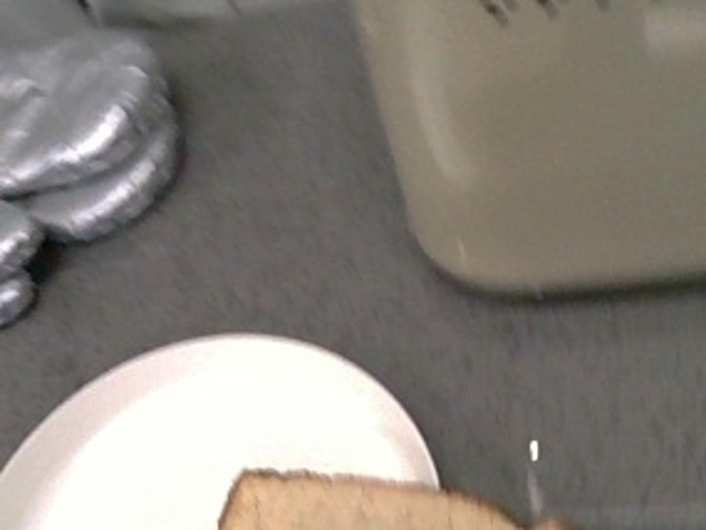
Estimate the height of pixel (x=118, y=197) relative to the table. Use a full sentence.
Pixel (x=118, y=197) is 1.7 cm above the table.

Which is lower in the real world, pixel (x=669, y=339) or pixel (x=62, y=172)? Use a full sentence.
Of pixel (x=669, y=339) and pixel (x=62, y=172), pixel (x=669, y=339) is lower.

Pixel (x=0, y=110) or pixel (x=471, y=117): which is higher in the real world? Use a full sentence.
The one that's higher is pixel (x=471, y=117).

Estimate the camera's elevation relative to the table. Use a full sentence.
The camera is 31.7 cm above the table.

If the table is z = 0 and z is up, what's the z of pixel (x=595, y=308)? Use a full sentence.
Pixel (x=595, y=308) is 0.0 cm above the table.

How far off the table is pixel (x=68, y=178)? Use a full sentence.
Relative to the table, the height of pixel (x=68, y=178) is 3.0 cm.

